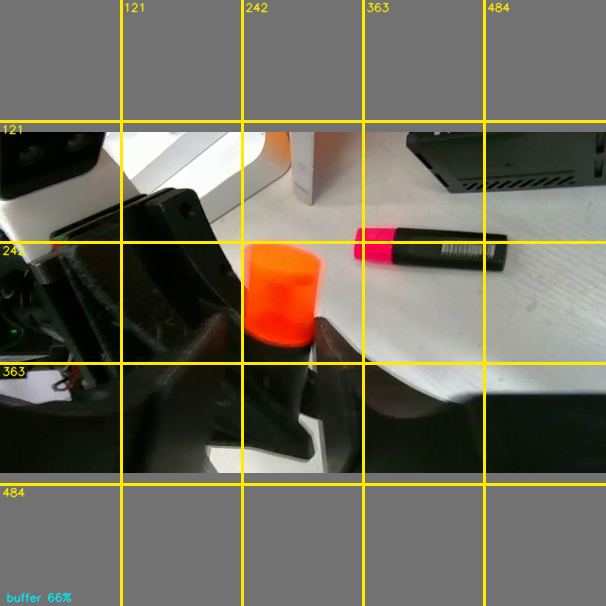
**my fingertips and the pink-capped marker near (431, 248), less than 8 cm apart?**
No.

